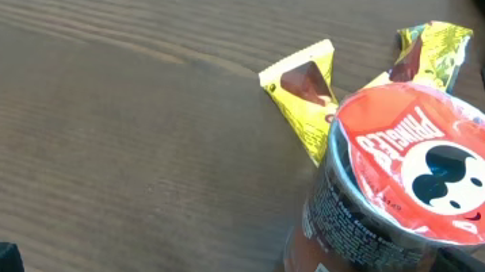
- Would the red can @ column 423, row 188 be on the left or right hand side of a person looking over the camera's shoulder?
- right
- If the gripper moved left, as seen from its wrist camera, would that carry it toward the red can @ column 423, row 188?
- no
